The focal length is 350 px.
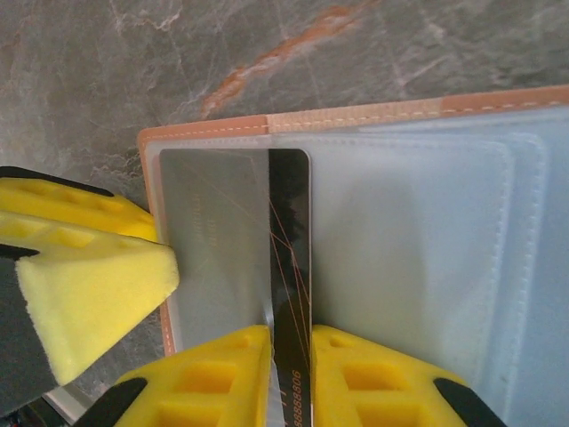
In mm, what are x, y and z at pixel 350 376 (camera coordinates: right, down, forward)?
(13, 34, 71)

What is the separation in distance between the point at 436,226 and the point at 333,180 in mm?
25

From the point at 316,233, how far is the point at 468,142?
0.040 m

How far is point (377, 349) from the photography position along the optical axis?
75 mm

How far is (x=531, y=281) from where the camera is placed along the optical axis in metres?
0.066

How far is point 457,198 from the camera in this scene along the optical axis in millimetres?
71

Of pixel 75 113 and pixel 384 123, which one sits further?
pixel 75 113

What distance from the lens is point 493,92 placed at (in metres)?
0.063

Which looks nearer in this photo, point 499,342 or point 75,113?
point 499,342

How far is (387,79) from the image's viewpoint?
0.073 meters

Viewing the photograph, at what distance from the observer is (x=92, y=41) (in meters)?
0.132

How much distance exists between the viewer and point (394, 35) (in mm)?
70

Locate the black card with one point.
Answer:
(290, 258)

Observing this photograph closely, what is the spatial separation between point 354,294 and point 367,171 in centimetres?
3.1

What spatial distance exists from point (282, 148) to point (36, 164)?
0.547 feet

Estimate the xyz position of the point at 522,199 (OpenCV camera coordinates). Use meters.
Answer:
(0.044, -0.002, 0.064)

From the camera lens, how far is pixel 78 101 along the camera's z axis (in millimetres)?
147

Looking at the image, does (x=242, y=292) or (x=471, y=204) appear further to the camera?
(x=242, y=292)
